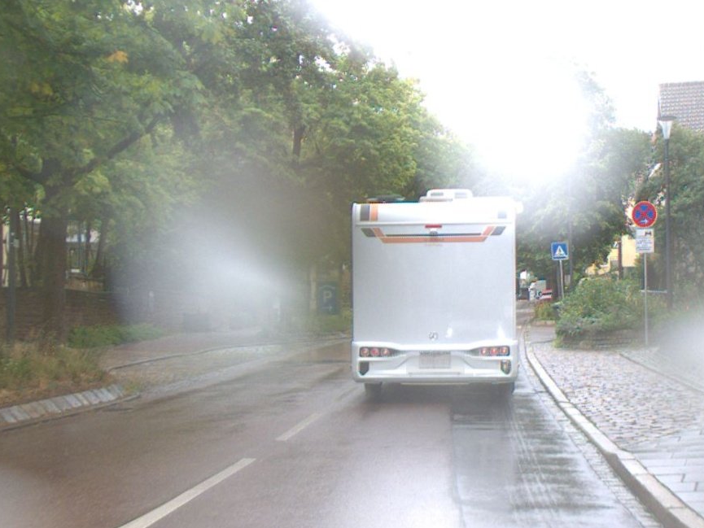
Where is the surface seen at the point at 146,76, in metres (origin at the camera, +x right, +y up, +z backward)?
(-2.84, 2.47, -18.44)

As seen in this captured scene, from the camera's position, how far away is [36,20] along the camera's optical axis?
16.7 m

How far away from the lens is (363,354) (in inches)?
679

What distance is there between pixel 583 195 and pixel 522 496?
144 feet

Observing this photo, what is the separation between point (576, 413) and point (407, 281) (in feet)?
10.5

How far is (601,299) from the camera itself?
33097 mm

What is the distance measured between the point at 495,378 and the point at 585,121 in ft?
147

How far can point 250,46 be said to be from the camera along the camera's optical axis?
21.7 m

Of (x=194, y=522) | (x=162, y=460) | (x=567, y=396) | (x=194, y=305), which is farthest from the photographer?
(x=194, y=305)

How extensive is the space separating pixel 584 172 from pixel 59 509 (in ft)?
165

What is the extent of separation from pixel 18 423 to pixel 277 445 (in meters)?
4.24

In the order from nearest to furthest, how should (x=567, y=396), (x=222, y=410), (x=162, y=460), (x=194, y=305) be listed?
(x=162, y=460) → (x=222, y=410) → (x=567, y=396) → (x=194, y=305)

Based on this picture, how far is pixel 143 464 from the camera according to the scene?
11.3 meters

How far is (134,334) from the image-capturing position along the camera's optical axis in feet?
124

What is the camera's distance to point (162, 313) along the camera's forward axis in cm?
4393

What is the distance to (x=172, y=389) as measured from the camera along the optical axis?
20.1 metres

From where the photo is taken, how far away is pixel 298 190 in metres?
41.6

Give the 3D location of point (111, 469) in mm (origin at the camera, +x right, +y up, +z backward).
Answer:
(-2011, -1648, -11134)

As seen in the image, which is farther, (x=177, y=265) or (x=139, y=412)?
(x=177, y=265)

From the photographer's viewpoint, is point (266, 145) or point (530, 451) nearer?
point (530, 451)

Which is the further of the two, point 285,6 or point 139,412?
point 285,6

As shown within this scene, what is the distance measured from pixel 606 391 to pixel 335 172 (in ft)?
87.7

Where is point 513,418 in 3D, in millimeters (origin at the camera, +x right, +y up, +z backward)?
(2104, -1925, -17072)
